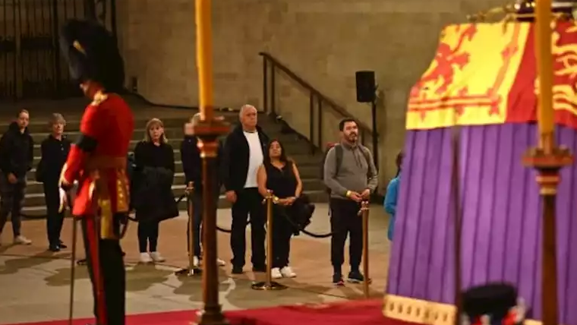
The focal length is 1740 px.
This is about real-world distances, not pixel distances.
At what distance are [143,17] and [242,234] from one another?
11.2m

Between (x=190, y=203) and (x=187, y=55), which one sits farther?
(x=187, y=55)

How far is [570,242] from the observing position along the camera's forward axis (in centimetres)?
772

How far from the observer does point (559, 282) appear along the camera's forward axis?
7.75 m

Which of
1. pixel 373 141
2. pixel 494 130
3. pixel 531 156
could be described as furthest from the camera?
pixel 373 141

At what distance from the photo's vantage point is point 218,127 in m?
8.84

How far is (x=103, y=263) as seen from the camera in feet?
31.3

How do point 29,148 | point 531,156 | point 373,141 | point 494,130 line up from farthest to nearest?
point 373,141
point 29,148
point 494,130
point 531,156

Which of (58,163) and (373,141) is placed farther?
(373,141)

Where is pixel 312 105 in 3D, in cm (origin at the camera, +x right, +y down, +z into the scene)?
(31, -75, 2270)

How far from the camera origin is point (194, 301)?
13.3m

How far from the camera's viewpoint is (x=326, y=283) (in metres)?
14.2

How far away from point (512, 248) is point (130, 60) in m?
18.2

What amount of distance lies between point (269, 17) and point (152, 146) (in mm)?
8168

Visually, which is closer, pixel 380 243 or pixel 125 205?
pixel 125 205

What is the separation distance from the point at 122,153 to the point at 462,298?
4212 mm

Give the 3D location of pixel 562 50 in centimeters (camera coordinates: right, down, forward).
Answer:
(125, -51, 794)

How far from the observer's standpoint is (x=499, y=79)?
8.24m

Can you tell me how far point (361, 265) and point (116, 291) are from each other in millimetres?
5962

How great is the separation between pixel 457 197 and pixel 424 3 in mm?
15395

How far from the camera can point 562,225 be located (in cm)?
778

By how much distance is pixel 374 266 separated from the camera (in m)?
15.5

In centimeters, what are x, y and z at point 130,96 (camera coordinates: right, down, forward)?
(-233, -97, 2598)
